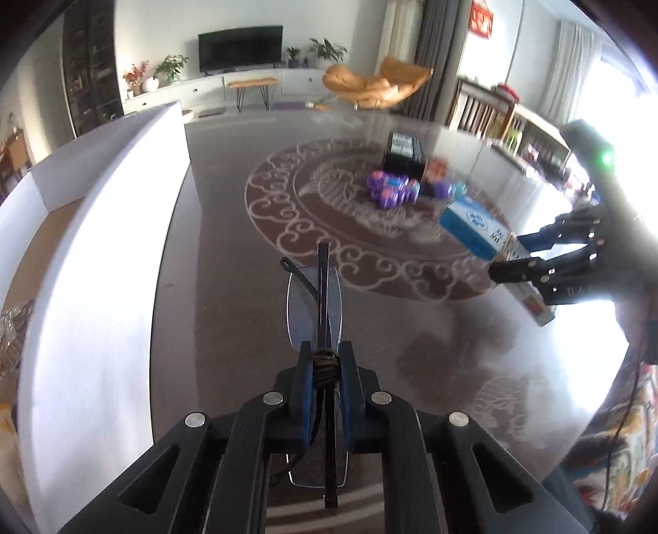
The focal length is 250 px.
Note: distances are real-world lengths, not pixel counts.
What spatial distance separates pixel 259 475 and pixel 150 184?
237 millimetres

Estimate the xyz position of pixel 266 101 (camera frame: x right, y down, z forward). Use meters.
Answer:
(-0.564, -1.817, 2.015)

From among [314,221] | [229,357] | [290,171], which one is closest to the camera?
[229,357]

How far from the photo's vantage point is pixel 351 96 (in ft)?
4.968

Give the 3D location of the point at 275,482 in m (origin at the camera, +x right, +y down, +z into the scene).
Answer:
(-0.028, 0.121, 0.114)

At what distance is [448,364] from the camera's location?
0.560 feet

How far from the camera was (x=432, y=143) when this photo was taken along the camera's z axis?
0.455 meters

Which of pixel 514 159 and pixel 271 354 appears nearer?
pixel 271 354

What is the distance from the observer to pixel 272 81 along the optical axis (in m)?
1.770

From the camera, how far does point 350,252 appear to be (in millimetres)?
230

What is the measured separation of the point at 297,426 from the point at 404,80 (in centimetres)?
246.8

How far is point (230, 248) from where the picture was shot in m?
0.223

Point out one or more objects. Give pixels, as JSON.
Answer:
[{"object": "folded glasses", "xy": [318, 299]}, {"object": "dark glass worktop", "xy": [230, 296]}]

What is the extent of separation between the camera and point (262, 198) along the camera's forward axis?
0.890 feet

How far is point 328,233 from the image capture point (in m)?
0.242

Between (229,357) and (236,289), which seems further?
(236,289)

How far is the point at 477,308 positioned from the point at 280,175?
27.7cm

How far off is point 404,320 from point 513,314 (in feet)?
0.429
